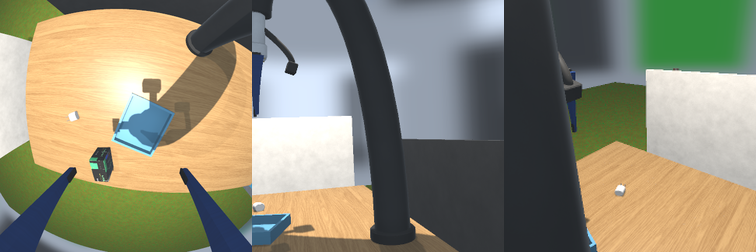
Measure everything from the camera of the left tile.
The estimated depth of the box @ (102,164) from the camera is 32.4 cm.
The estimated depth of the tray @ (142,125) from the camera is 36.3 cm.
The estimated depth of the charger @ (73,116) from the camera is 35.9 cm.
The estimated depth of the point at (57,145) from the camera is 42.4 cm.
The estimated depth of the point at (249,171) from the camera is 37.5 cm.
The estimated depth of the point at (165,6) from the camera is 33.0 cm.
